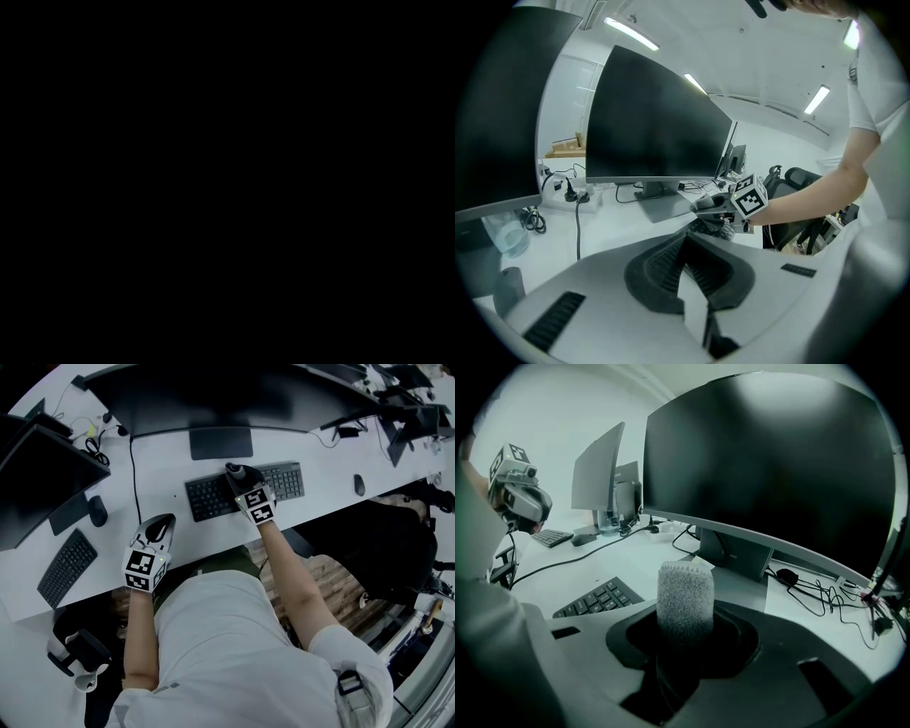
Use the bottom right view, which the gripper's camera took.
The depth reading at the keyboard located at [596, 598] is 12.7 cm.
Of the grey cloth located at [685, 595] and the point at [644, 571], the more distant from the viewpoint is the point at [644, 571].
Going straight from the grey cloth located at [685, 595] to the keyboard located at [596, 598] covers 15.5 cm.
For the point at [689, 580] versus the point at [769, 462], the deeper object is the point at [769, 462].
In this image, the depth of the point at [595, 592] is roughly 13.8 cm.
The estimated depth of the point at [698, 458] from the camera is 16.5 cm.
